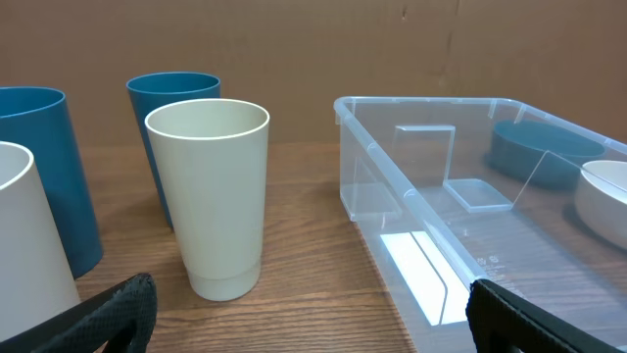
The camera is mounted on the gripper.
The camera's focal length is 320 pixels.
Question: Distance the end effector must still advance to draw level with the white bowl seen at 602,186 in cm?
Answer: 22.8 cm ahead.

Question: Quick one: fingertip distance to the container seen at 464,219 in cm?
Answer: Estimated at 38.5 cm.

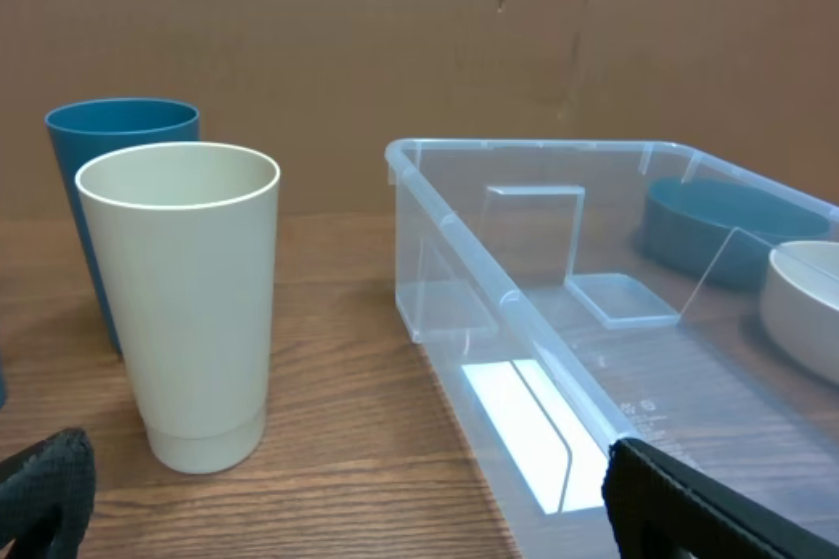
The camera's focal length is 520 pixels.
Question: Distance the end effector must still advance to draw level with the blue cup seen at 89,135 in cm?
Answer: 21.9 cm ahead.

Question: Quick one: fingertip distance to the white bowl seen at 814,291 in cm?
Answer: Estimated at 39.5 cm.

